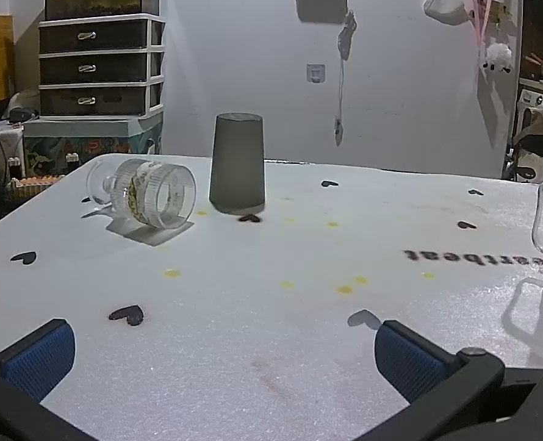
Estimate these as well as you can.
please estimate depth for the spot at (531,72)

Somewhere near 117.5 in.

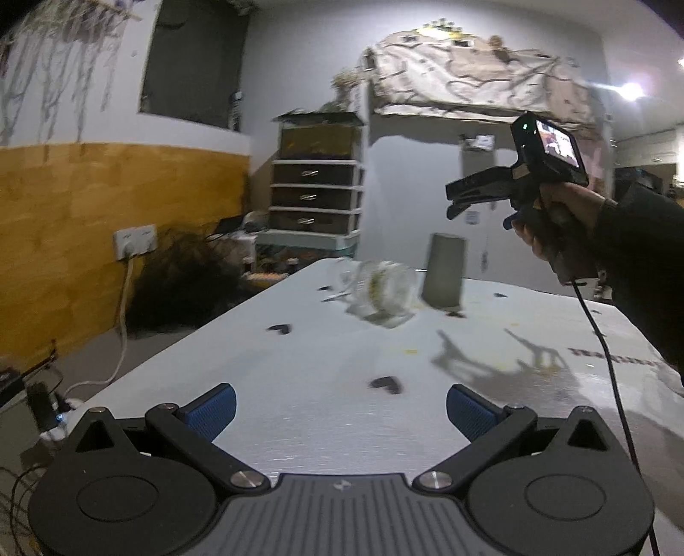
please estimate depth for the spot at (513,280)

Somewhere near 48.3 in.

